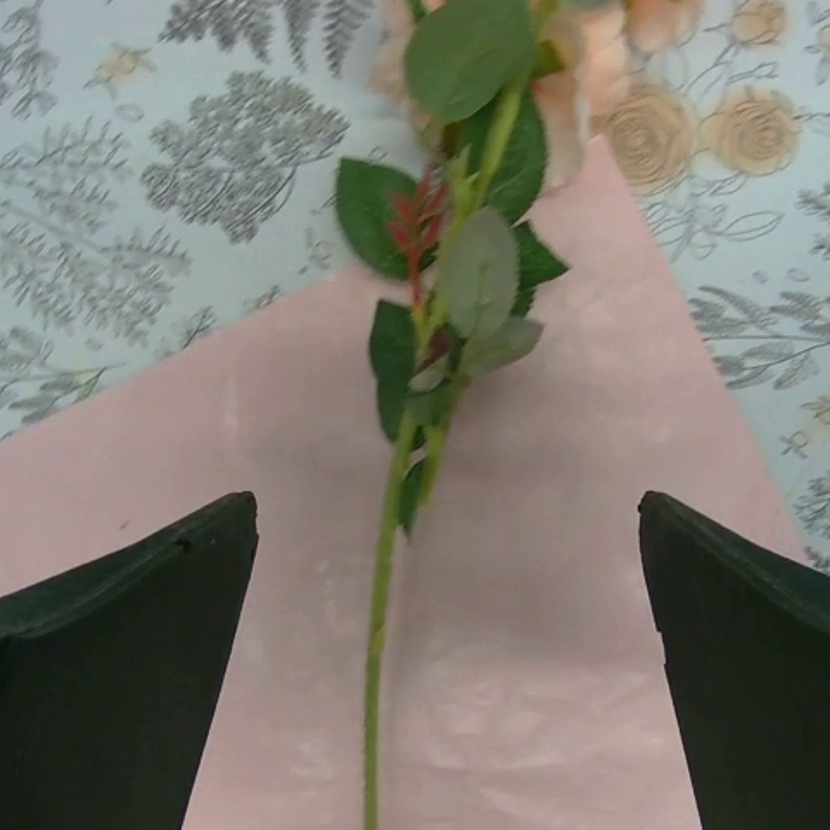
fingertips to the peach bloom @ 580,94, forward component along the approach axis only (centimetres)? Approx. 11.8 centimetres.
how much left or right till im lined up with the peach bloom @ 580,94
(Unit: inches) Around 1.5 inches right.
